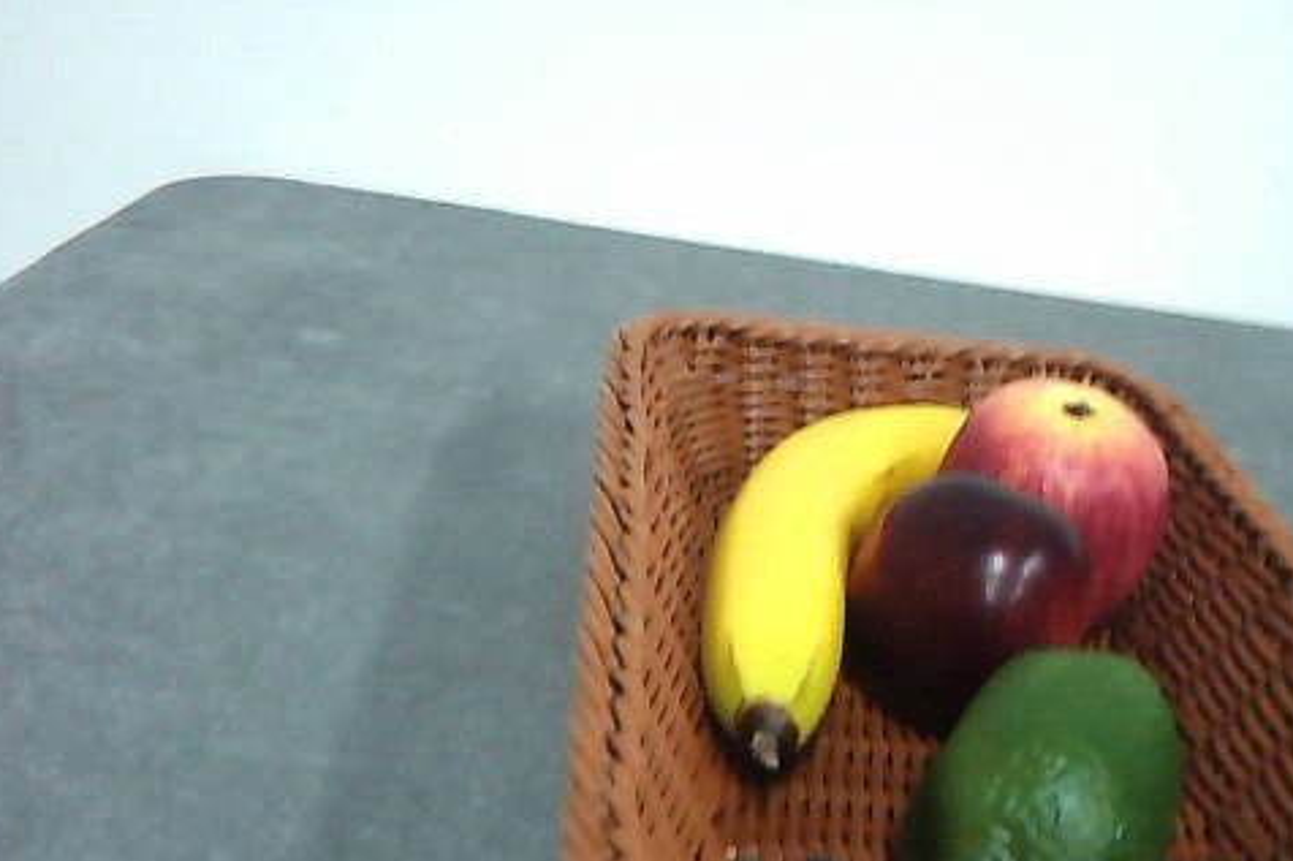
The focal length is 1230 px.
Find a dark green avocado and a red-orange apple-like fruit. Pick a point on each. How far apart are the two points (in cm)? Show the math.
Dark green avocado: at (1049, 805), depth ≈ 24.1 cm
Red-orange apple-like fruit: at (1068, 473), depth ≈ 34.3 cm
Offset in the image plane ≈ 8.0 cm
Depth offset = 34.3 − 24.1 = 10.2 cm
Straight-line distance = √(offset in the image plane² + depth offset²) = √(8.0² + 10.2²) = 13.0 cm
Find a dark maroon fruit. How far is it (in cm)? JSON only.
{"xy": [960, 574], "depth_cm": 30.7}
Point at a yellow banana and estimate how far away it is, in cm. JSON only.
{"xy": [805, 560], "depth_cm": 32.0}
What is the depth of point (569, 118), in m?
0.67
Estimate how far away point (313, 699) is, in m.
0.32
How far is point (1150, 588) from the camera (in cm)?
38.0
